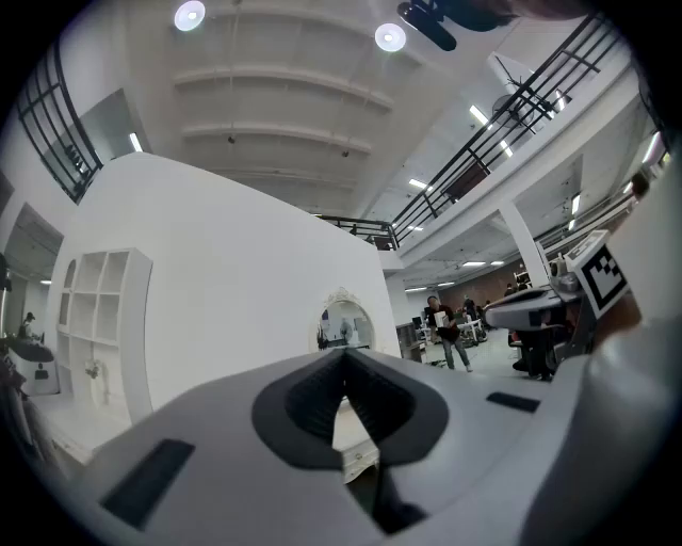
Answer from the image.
I need the actual distance from the point at (395, 149) to the point at (248, 134), not the on-screen one. In metres, please. Answer in JSON.
Answer:
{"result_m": 3.84}
Does the point at (248, 134) fall at a range of less than 6 metres from the camera? Answer in JSON.
Answer:
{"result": true}
Depth check: is the point at (427, 153) in front of the point at (281, 245) from the camera's point of view? Answer in JSON.
Answer:
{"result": false}
